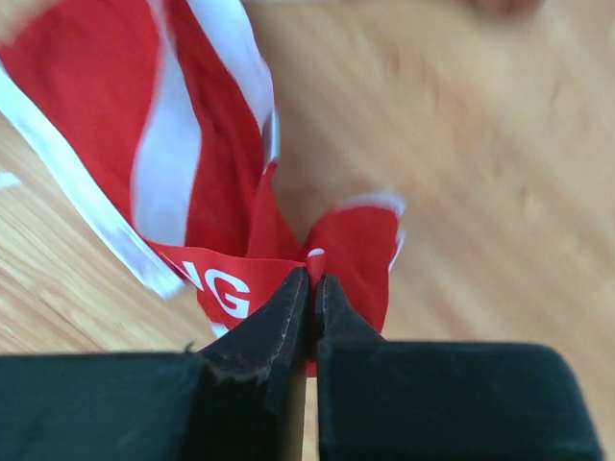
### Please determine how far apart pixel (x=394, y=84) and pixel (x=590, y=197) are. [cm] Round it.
19 cm

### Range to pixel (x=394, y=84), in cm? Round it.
30 cm

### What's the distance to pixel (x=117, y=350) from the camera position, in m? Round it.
0.30 m

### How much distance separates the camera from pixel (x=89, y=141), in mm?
273 mm

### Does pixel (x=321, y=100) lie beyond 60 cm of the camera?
No

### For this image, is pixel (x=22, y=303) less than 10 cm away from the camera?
No

